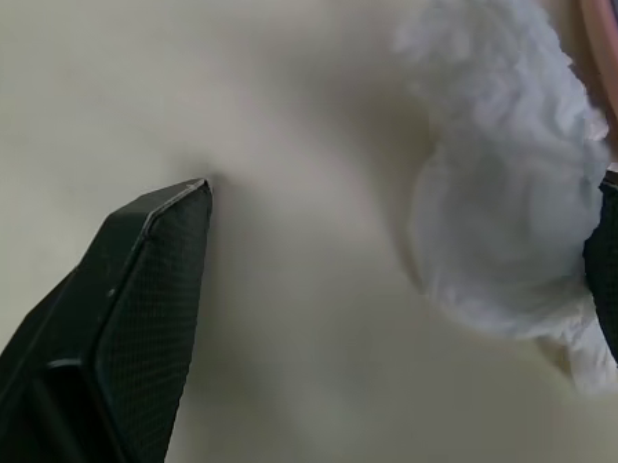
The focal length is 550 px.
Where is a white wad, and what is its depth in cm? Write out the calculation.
Pixel: (508, 196)
Edges: (416, 186), (604, 171)
Apparent span = √((604 − 416)² + (186 − 171)²) = 189 px
True span ≈ 2.9 cm
Distance from the camera = focal length × true span ÷ apparent span = 550 × 2.9 ÷ 189 = 8.4 cm
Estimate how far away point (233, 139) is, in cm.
11.2
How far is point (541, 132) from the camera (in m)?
0.080
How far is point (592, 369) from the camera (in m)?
0.102
